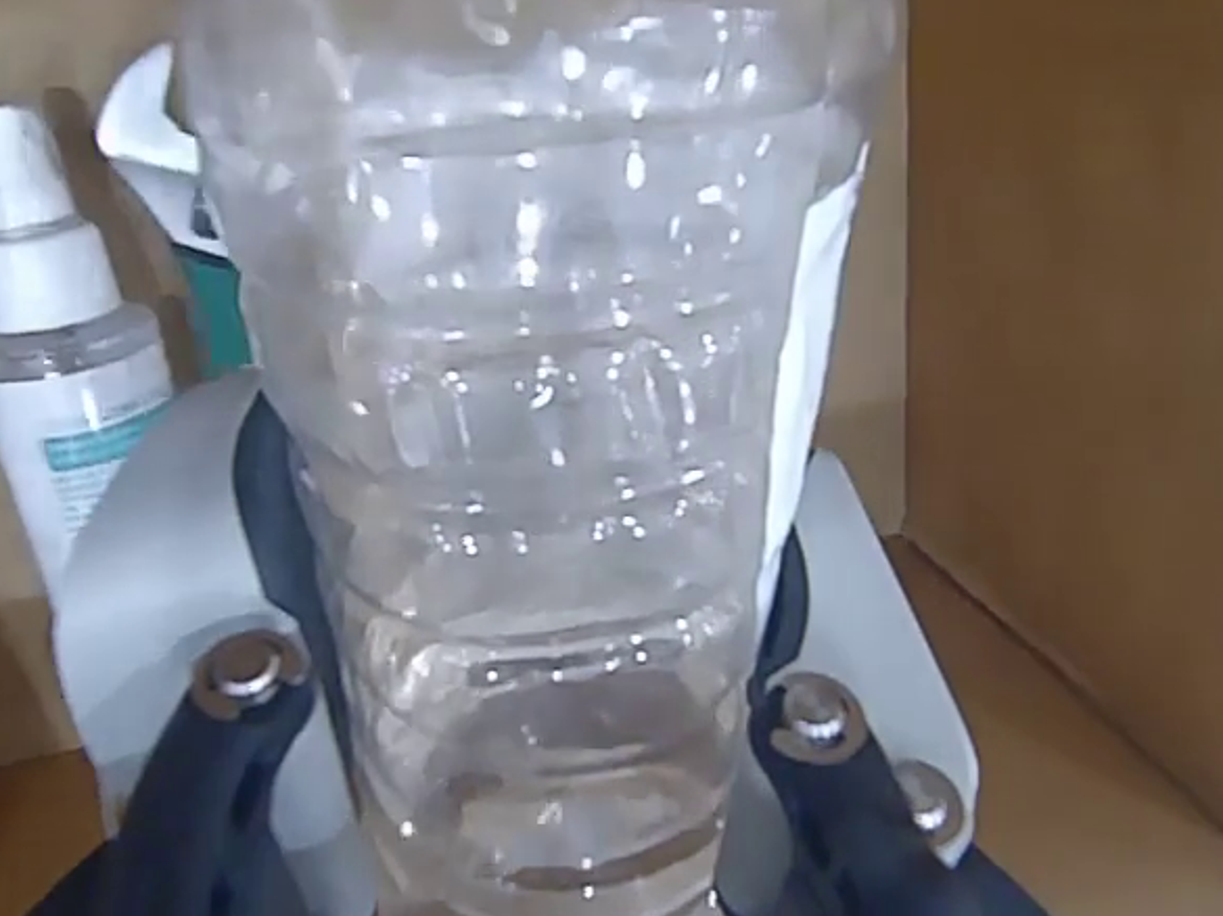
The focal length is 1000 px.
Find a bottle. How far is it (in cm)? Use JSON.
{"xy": [538, 24], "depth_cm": 7.0}
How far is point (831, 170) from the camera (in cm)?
8.2
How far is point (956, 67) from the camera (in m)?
0.245
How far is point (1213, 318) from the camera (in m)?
0.187
